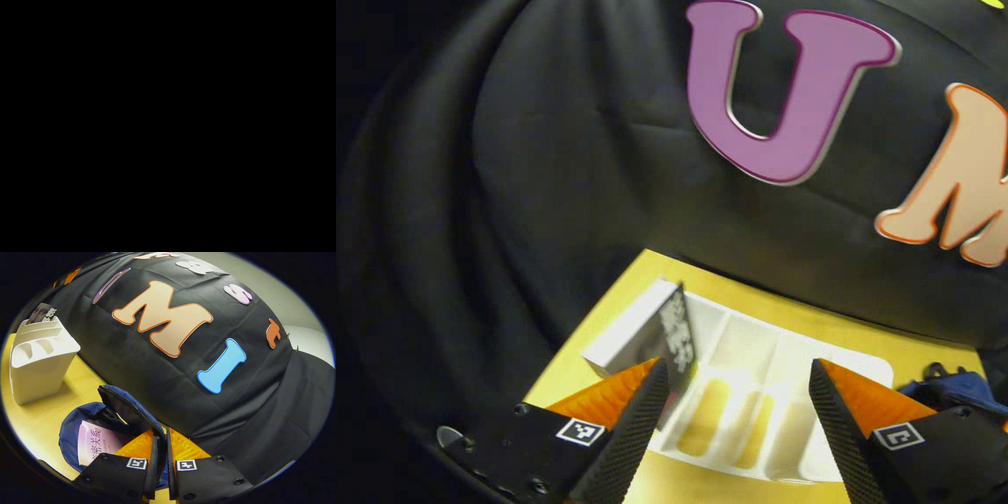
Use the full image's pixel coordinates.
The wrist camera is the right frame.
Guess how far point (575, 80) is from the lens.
Approximately 36.7 centimetres.
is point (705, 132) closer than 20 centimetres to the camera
No.
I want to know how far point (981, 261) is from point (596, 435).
Best guess: 61.1 centimetres.
